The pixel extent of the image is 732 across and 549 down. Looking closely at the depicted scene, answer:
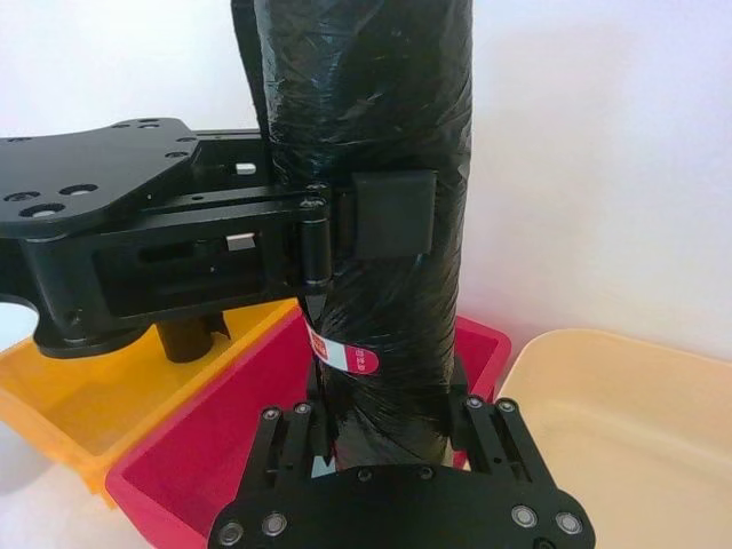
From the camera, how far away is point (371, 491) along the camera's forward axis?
0.108 metres

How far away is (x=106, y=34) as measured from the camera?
1.459ft

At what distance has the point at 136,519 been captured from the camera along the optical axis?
0.247 m

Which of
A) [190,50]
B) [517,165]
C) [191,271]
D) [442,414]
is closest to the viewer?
[191,271]

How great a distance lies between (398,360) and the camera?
13.4 cm

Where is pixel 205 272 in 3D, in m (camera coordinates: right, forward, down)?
(-0.030, 0.082, 0.000)

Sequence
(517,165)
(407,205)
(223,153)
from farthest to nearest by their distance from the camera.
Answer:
1. (517,165)
2. (223,153)
3. (407,205)

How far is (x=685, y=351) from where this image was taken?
1.064 feet

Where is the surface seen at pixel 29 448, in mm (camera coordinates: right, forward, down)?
(-278, 366, 144)

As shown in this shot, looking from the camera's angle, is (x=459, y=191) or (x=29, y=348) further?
(x=29, y=348)

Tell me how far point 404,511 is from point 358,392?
0.144 feet

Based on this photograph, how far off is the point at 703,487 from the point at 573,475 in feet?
0.286

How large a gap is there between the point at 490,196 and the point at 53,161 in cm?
29.8

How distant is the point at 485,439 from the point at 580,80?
0.236 m

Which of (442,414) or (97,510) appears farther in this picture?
(97,510)

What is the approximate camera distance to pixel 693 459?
1.080 feet

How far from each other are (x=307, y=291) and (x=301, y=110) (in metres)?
0.039

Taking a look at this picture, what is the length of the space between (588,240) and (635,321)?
76 millimetres

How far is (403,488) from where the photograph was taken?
108 millimetres

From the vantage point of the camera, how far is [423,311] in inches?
5.01

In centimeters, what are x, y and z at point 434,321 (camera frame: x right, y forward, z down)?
(1.9, 13.2, 1.4)

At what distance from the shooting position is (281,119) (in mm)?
88

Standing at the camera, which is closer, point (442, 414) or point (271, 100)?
point (271, 100)
